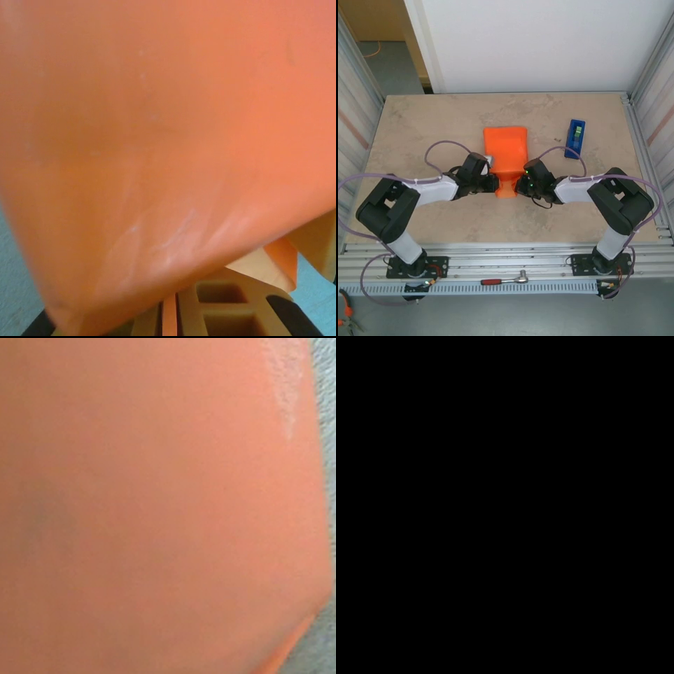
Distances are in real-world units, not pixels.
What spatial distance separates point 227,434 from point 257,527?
13 mm

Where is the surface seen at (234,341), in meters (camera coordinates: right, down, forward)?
(0.008, -0.022, 0.084)

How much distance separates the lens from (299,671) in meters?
0.08

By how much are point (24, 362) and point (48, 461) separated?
0.01 meters

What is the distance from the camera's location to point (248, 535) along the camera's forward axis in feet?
0.26

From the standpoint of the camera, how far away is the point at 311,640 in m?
0.08

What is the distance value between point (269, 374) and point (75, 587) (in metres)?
0.04

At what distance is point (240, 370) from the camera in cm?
8.4

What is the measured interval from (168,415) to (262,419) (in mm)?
12

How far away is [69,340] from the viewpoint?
86 mm

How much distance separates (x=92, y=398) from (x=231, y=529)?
1.05 inches

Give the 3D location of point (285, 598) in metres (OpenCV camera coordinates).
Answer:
(0.015, 0.012, 0.078)

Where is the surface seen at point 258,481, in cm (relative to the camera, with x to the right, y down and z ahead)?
(1.1, -0.3, 8.1)

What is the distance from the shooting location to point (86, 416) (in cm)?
8.4

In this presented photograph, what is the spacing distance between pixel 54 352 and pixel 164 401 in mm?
17

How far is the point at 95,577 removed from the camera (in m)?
0.08

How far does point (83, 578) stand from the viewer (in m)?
0.08

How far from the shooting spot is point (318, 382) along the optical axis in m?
0.08
